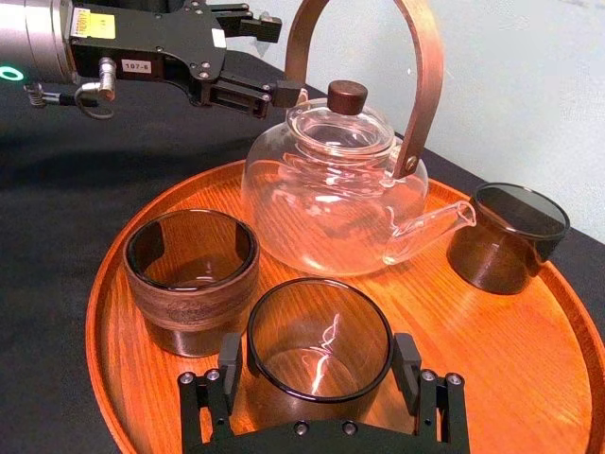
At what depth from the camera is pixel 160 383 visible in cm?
19.9

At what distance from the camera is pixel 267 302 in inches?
7.29

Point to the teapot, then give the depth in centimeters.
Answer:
[331,189], 24.1 centimeters

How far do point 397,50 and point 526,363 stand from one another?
1.383ft

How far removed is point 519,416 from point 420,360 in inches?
3.89

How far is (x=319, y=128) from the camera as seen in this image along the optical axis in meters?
0.254

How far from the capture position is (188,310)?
7.08 inches

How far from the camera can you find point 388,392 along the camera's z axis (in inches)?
7.99

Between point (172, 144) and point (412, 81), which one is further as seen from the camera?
point (412, 81)

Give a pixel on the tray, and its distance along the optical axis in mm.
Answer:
(529, 359), 240 mm

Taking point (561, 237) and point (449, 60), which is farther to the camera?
point (449, 60)

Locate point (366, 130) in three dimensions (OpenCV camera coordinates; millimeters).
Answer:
(42, -69, 251)

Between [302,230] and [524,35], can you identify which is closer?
[302,230]

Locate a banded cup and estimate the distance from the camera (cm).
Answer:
(190, 278), 24.9 cm

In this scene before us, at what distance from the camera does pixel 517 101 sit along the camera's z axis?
15.73 inches

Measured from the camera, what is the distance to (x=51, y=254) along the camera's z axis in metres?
0.271

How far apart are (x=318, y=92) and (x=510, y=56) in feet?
1.020

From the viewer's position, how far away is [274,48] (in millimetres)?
717

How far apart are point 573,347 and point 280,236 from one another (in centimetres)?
21.2

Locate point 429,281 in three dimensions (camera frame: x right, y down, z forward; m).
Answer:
(0.097, 0.037, 0.287)

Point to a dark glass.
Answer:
[506, 237]
